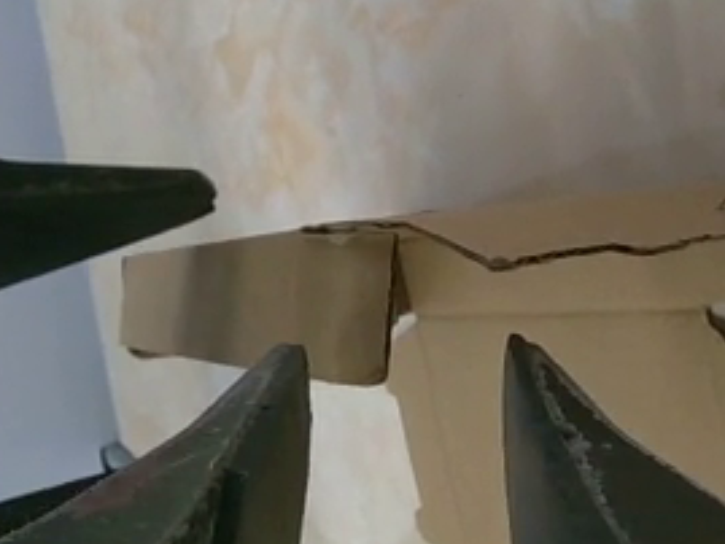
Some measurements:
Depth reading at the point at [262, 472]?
About 10.3 centimeters.

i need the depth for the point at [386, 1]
About 29.6 centimeters.

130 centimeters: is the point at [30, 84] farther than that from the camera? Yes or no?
No.

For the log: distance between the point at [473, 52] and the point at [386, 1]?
About 4.4 centimeters.

